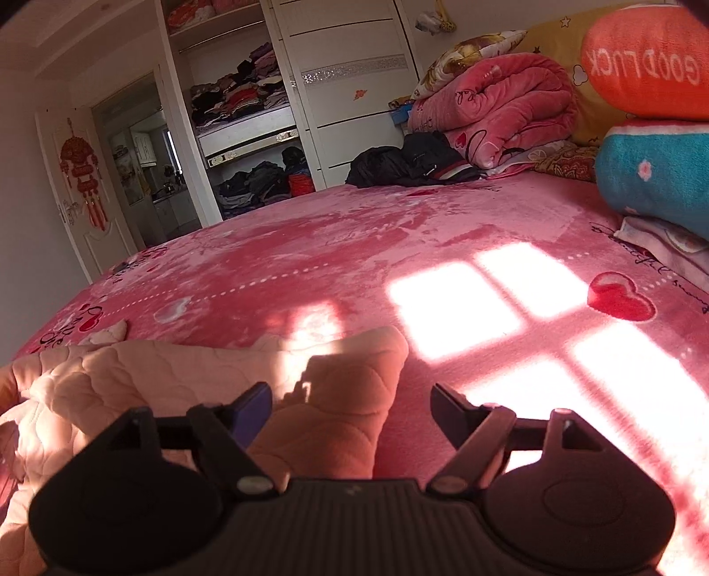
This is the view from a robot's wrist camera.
camera-to-rolled pink quilt seen at (496, 111) distance ... 69.3 centimeters.
camera-to-black garment seen at (412, 162) distance ... 84.7 centimeters.
camera-to-spot at pixel (486, 350) distance ... 25.1 centimeters.
camera-to-spot at pixel (520, 325) distance ... 26.2 centimeters.
